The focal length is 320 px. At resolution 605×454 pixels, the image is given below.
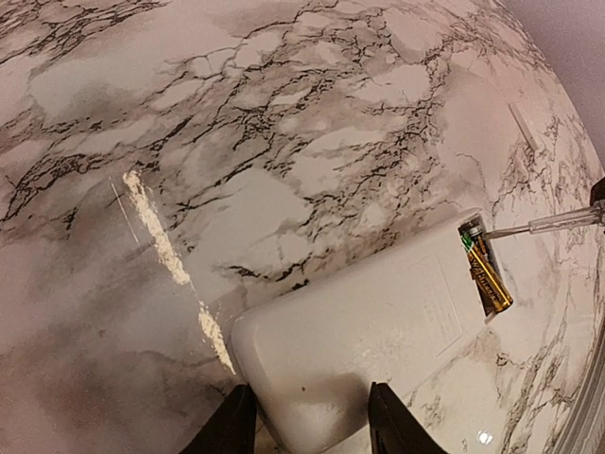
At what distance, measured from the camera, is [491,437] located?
136 millimetres

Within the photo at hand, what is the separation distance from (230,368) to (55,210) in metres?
0.08

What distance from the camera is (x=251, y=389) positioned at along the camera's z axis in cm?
8.9

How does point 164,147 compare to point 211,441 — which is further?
point 164,147

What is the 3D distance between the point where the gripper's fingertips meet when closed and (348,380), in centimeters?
1.3

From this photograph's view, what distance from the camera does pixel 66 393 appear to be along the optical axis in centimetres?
7.3

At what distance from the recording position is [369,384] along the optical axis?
0.316 feet

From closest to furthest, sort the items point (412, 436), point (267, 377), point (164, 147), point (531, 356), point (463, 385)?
1. point (412, 436)
2. point (267, 377)
3. point (164, 147)
4. point (463, 385)
5. point (531, 356)

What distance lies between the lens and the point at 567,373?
0.607 ft

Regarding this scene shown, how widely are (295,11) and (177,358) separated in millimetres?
179

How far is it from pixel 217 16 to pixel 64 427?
0.603 feet

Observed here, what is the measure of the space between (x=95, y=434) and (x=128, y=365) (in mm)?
28

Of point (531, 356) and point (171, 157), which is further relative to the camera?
point (531, 356)

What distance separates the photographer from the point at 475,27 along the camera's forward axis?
0.840 feet

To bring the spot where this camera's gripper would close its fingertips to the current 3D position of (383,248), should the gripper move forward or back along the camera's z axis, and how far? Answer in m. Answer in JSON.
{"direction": "forward", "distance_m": 0.040}

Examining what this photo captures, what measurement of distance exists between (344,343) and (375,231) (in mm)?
55

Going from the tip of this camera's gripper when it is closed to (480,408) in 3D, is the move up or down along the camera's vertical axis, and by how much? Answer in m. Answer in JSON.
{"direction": "down", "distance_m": 0.041}

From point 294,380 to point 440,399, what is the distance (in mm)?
85

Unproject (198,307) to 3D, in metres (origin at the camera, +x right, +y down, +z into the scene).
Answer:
(-0.036, 0.024, 0.098)

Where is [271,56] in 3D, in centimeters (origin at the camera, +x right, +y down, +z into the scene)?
(-1.7, -8.4, 13.5)

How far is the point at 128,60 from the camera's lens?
0.11 m

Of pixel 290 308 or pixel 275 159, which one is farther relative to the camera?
pixel 275 159

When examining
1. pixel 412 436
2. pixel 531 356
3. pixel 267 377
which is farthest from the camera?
pixel 531 356

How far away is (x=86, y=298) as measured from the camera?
8.4cm

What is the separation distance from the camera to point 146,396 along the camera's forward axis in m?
0.08

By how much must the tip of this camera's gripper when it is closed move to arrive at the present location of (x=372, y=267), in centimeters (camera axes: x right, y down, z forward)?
(2.1, -4.2, 1.4)

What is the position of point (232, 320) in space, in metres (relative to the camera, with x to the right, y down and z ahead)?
(-0.025, 0.029, 0.102)
